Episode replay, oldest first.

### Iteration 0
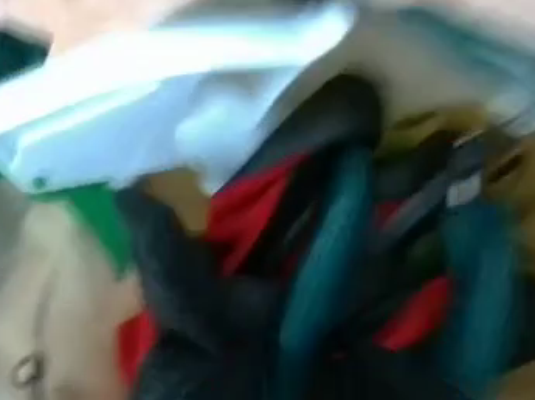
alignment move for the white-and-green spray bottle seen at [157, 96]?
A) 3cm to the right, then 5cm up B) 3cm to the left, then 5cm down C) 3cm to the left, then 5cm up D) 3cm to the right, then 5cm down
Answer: C

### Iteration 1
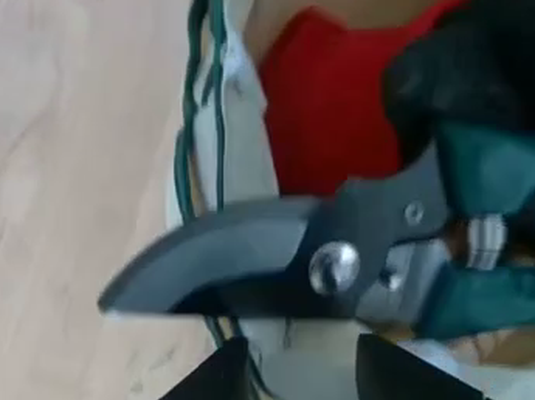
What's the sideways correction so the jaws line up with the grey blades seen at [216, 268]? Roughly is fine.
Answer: 2cm to the left

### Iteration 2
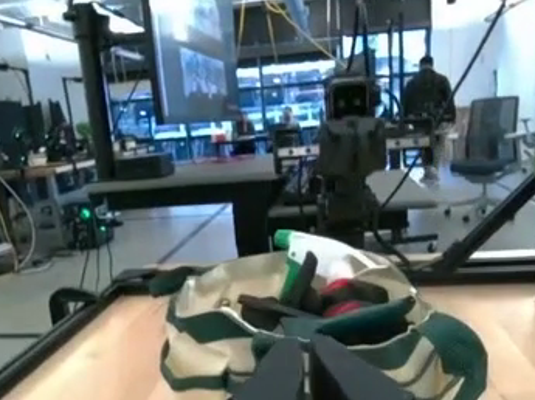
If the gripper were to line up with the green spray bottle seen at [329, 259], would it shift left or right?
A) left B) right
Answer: B
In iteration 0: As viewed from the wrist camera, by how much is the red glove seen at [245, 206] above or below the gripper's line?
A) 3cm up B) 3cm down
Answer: A
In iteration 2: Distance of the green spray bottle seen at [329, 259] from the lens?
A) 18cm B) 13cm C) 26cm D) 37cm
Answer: D
